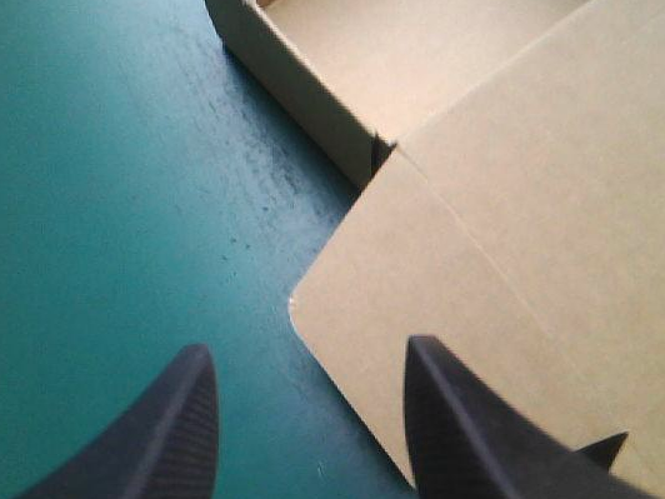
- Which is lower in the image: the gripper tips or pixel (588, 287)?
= the gripper tips
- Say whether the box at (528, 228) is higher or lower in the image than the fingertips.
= higher
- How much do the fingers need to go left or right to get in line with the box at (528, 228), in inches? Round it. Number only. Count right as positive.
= 4
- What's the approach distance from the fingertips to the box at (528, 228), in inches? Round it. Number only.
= 5
